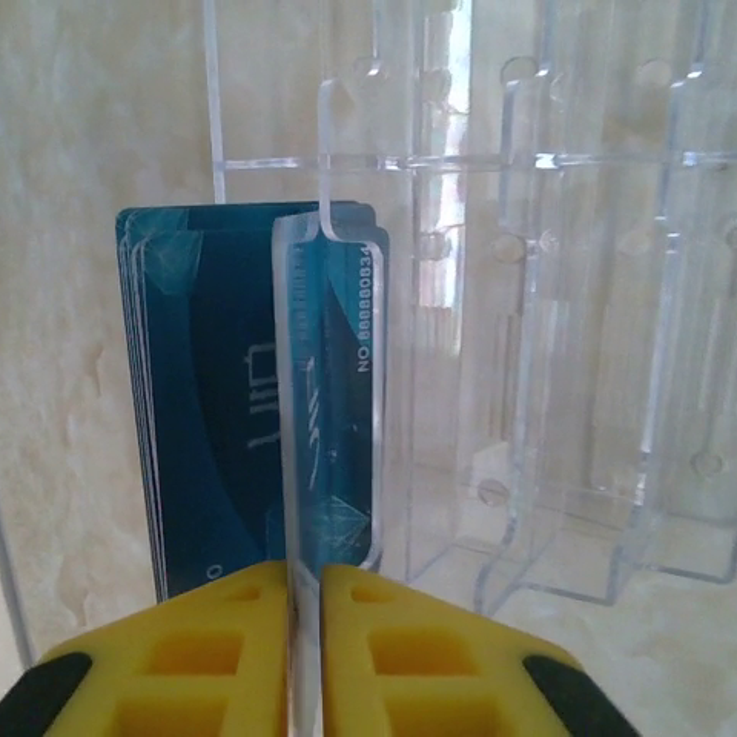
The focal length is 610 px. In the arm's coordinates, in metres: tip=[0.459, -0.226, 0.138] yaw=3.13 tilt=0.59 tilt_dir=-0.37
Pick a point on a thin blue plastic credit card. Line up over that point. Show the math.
Thin blue plastic credit card: pixel (298, 399)
Spot straight below the gripper: (507, 400)
Error right in the picture ≈ -0.014 m
Error up in the picture ≈ 0.024 m
Picture right, in the arm's axes = (cos(yaw), sin(yaw)) = (cos(3.13), sin(3.13)) = (-1.000, 0.012)
Picture up, in the arm's axes = (-sin(yaw), cos(yaw)) = (-0.012, -1.000)
Move = error right * picture right + error up * picture up = -0.014 * (-1.000, 0.012) + 0.024 * (-0.012, -1.000) = (0.014, -0.024) m
New position = tip + move = (0.459, -0.226) + (0.014, -0.024) = (0.473, -0.250) m
Length of the move = sqrt(0.014^2 + (-0.024)^2) = 0.028 m
Lined up before moving (within 0.02 m)? 0.028 >= 0.02, so no
